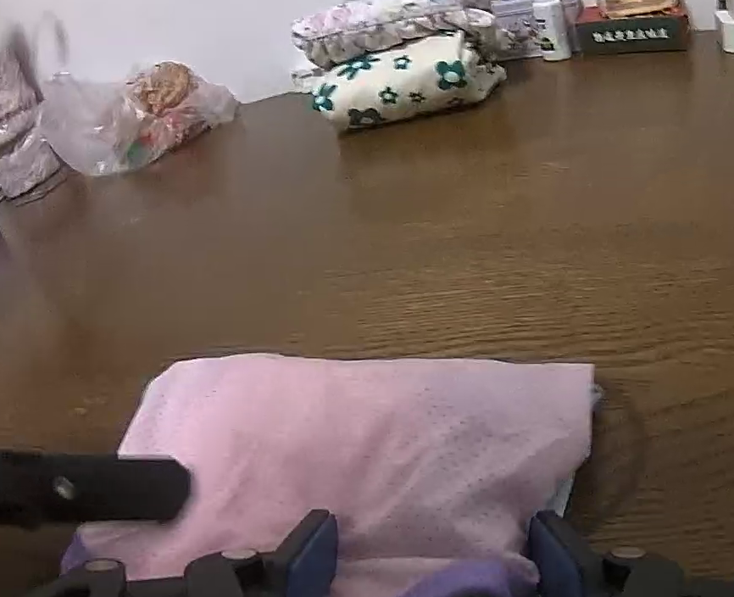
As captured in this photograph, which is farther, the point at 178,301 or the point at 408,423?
the point at 178,301

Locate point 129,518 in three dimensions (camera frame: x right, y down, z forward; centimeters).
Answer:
(-6.6, 5.7, 15.5)

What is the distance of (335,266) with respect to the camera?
0.339m

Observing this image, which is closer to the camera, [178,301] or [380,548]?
[380,548]

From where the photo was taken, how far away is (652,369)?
204 millimetres

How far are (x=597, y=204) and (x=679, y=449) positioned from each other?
0.170 meters

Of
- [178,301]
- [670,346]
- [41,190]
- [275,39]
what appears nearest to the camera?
[670,346]

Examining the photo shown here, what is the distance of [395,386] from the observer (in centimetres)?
16.4

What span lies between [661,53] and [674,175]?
0.281 m

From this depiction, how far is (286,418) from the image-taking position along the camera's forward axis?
0.556ft

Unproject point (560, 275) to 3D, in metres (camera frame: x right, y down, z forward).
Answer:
(0.084, -0.011, 0.268)

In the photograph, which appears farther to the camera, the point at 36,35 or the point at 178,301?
the point at 36,35

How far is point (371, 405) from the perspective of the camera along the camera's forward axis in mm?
161

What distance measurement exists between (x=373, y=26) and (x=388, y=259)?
248 mm

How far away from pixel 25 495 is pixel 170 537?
41 mm

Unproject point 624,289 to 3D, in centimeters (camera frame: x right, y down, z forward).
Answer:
(10.5, -0.5, 24.6)

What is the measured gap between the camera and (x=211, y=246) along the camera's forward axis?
42.3cm

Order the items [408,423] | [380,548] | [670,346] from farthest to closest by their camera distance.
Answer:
[670,346] > [408,423] > [380,548]

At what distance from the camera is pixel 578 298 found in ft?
0.821

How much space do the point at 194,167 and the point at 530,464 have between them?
55.6cm

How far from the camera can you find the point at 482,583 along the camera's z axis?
0.368 ft

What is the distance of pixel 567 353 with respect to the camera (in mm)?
225

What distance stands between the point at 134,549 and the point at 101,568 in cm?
7.7
